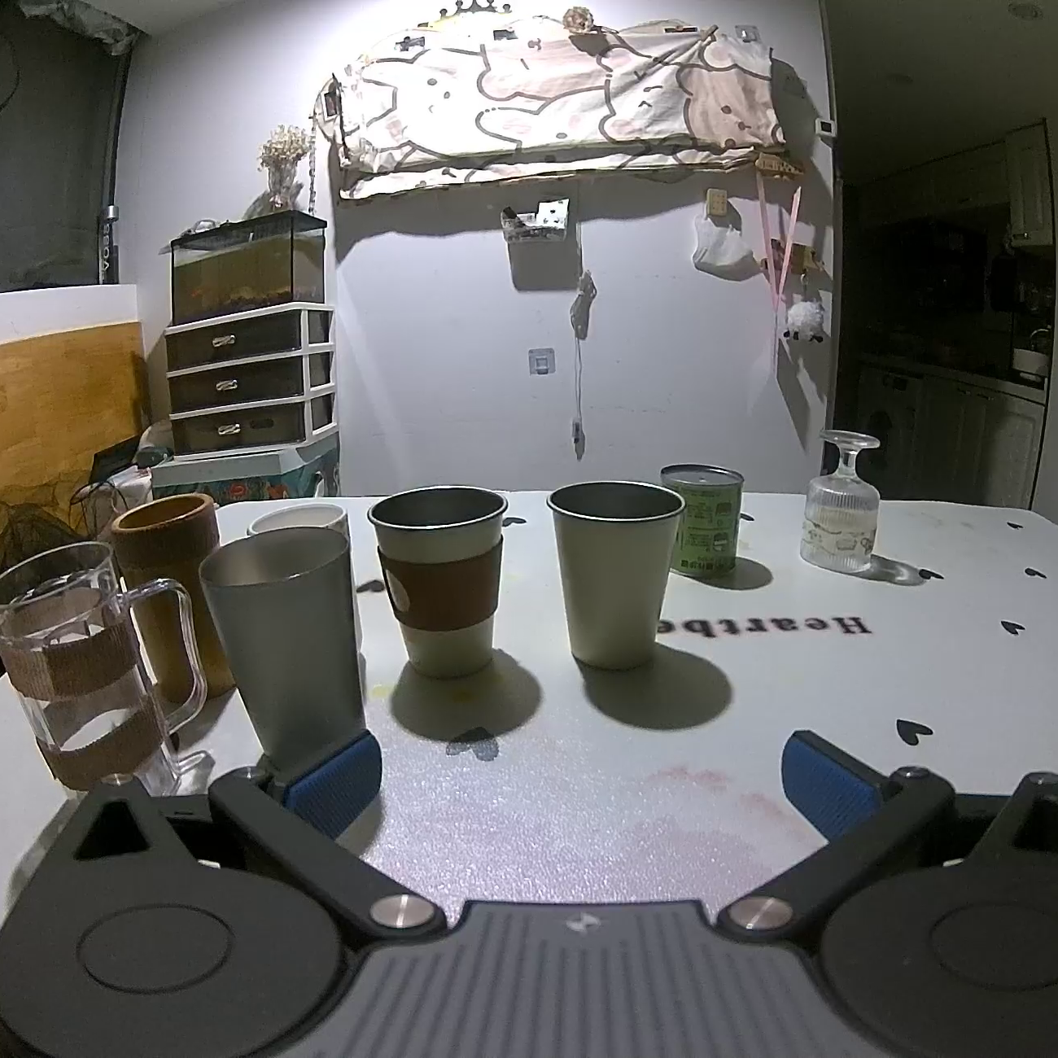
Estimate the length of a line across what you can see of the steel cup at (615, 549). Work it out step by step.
Actual size ≈ 12.2 cm
Edges: (615, 481), (615, 671)
Size in pixels = 671 - 481 = 190 px
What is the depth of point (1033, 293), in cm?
156.6
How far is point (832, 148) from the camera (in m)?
0.992
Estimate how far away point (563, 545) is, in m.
0.348
